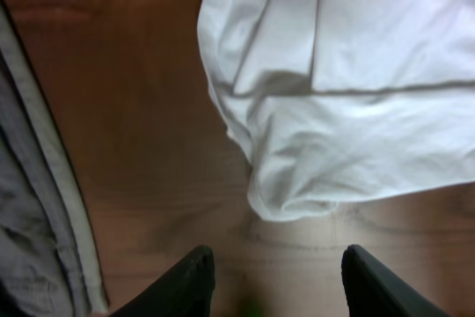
Operator: The white cloth seen at (385,97), left of the hand or right of it? Tell me briefly.
Robot: I'd say right.
Operator: Robot, how far forward along the approach axis is the white cloth seen at (385,97) from your fingertips? Tell me briefly.
Robot: About 17.0 cm along the axis.
Operator: Need the vertical delta between the gripper's pointing axis and the white cloth seen at (385,97) in gripper coordinates. Tell me briefly.
Robot: Move 1.3 cm up.
